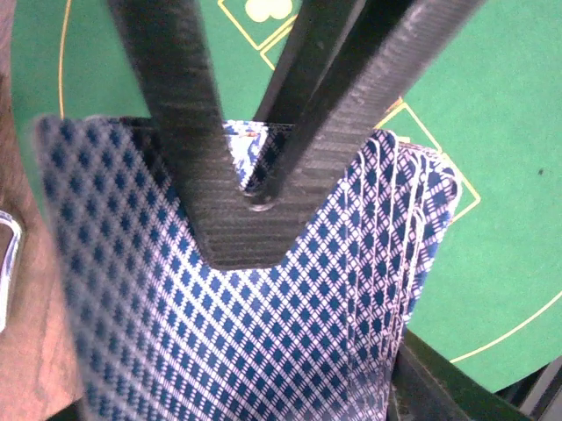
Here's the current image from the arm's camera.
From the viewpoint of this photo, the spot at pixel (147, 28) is 4 cm away.
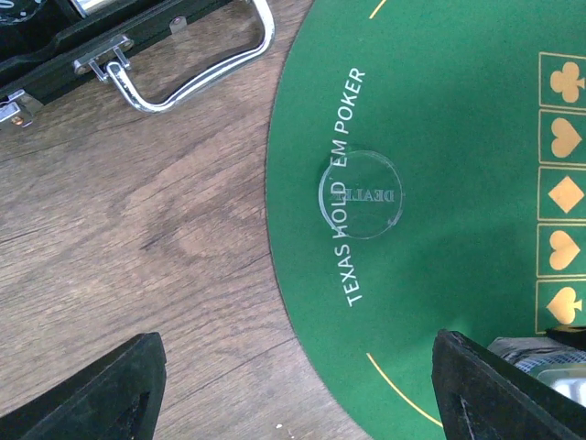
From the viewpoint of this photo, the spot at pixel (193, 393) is 23 cm away.
